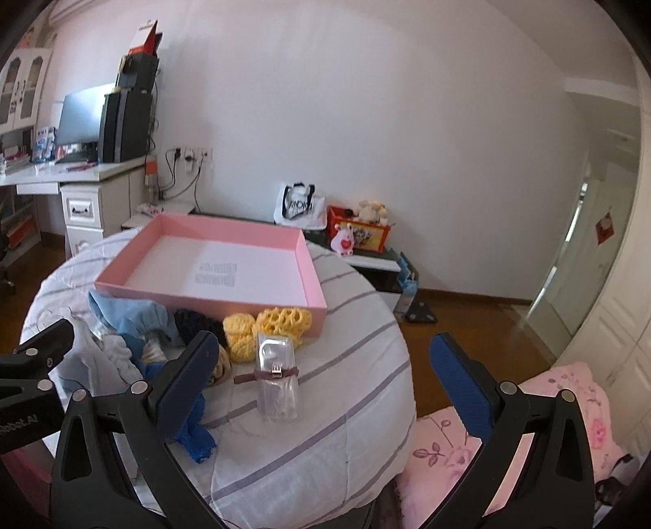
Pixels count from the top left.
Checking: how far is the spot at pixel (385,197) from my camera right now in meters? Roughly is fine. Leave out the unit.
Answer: 1.4
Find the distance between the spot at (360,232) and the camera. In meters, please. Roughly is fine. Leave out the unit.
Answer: 1.3
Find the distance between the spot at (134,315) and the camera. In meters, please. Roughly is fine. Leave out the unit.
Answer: 0.2
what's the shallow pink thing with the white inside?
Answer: It's an open, rectangular box or tray.
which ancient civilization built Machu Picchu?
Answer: The Inca
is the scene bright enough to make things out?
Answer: Yes, it's well lit
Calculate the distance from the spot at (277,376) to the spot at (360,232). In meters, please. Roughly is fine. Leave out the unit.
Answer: 1.2
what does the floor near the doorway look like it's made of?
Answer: It looks like brown wood or wood-look laminate.
